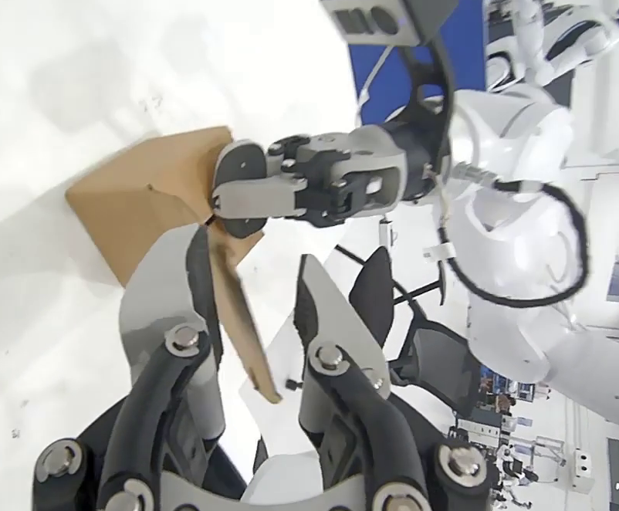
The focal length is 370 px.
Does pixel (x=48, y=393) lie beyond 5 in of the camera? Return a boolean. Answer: true
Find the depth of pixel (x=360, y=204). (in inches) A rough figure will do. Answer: roughly 9 in
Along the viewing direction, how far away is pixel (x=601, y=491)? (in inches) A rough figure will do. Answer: roughly 213 in
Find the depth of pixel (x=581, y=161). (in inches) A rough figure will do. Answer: roughly 236 in
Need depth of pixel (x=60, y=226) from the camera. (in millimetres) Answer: roughly 213 mm
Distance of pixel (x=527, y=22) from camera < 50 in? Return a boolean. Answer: false
